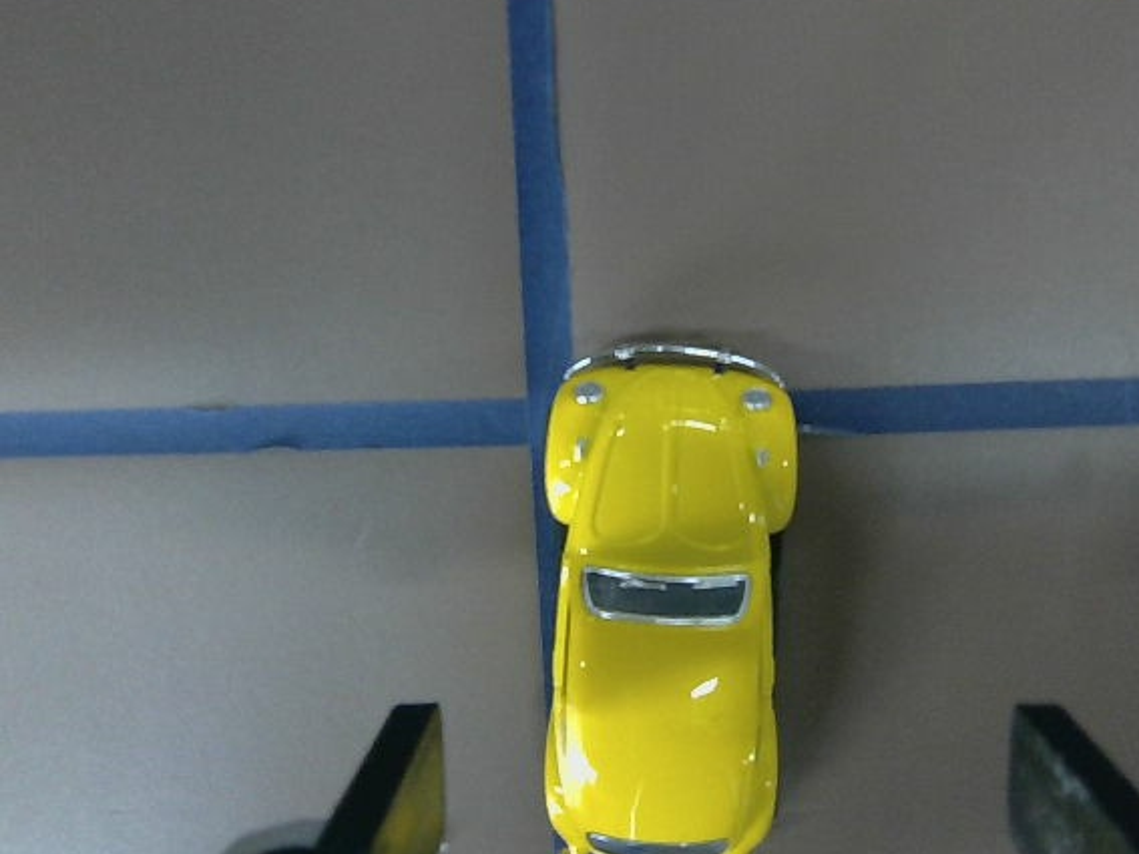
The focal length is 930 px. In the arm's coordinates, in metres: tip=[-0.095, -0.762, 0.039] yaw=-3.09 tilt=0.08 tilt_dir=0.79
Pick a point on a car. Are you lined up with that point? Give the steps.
Car: pixel (661, 672)
Spot straight below the gripper: (720, 724)
Offset right in the image ~ -0.010 m
Offset up in the image ~ 0.011 m
Image right, in the arm's axes = (cos(yaw), sin(yaw)) = (cos(-3.09), sin(-3.09)) = (-0.999, -0.052)
Image up, in the arm's axes = (-sin(yaw), cos(yaw)) = (0.052, -0.999)
Move = offset right * image right + offset up * image up = -0.010 * (-0.999, -0.052) + 0.011 * (0.052, -0.999) = (0.011, -0.010) m
Goal = tip + move = (-0.095, -0.762) + (0.011, -0.010) = (-0.084, -0.772) m
Length of the move = sqrt(0.011**2 + (-0.010)**2) = 0.015 m
Lined up (within 0.02 m)? 0.015 < 0.02, so yes
